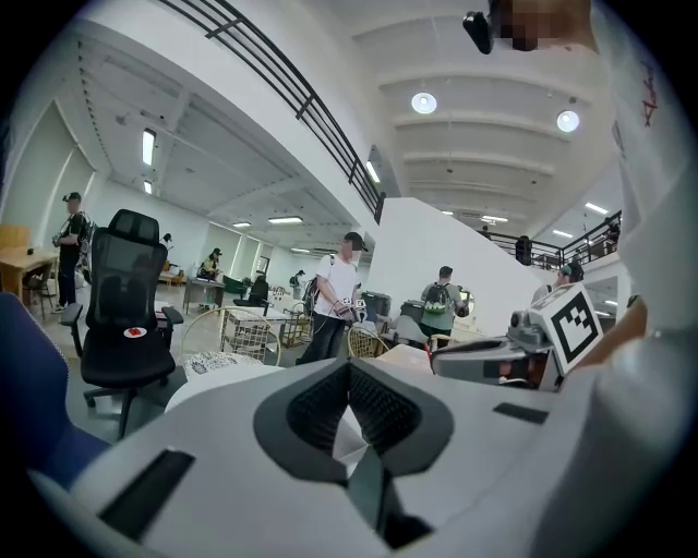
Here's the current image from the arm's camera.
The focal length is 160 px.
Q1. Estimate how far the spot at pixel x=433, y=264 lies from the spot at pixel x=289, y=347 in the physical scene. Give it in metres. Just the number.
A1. 3.38

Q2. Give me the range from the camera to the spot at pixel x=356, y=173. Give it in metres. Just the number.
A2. 3.09

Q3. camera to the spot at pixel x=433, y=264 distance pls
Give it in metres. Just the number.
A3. 3.46

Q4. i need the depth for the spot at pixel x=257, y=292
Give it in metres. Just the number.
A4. 3.53

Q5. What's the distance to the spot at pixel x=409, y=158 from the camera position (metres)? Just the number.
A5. 4.90

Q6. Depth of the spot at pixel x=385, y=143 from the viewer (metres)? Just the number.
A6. 3.73

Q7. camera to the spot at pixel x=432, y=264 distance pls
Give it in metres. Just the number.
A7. 3.47

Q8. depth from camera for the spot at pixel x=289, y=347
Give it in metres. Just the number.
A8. 2.59

